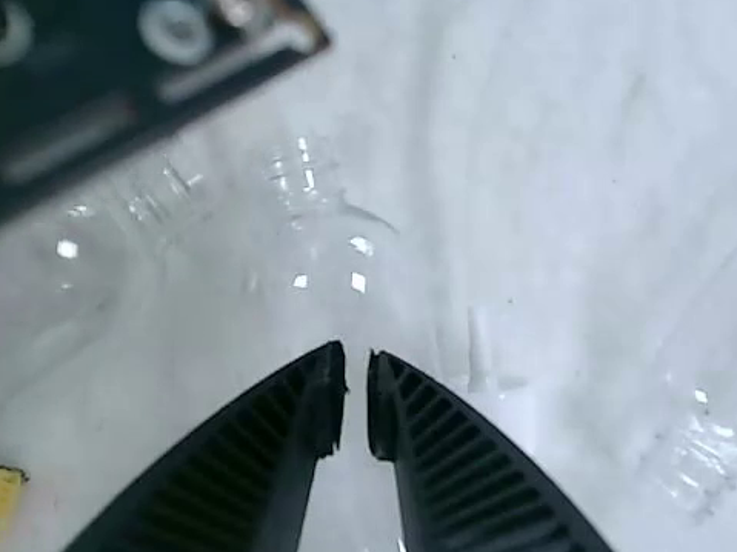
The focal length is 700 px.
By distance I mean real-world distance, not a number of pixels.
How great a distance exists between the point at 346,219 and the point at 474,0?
2.43 inches

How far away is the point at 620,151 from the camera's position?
174 millimetres

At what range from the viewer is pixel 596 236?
17.3cm

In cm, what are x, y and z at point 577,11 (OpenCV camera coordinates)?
(5.2, -6.5, 17.4)

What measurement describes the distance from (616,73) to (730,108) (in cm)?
3.1

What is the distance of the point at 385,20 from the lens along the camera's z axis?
0.544 feet

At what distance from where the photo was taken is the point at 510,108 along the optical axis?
0.563 ft

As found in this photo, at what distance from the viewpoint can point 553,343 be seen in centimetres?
17.1

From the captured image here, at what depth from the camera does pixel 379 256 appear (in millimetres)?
163

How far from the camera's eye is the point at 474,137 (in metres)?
0.17

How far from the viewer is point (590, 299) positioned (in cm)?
17.2

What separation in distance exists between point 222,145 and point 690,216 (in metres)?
0.12

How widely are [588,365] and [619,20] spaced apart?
8.6cm

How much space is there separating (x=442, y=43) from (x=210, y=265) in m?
0.08

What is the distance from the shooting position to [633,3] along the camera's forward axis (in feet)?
0.58

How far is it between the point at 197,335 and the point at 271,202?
0.04 metres

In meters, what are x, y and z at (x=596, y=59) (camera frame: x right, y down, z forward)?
(0.057, -0.054, 0.175)

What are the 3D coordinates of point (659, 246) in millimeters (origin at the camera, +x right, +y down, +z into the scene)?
(72, -7, 174)
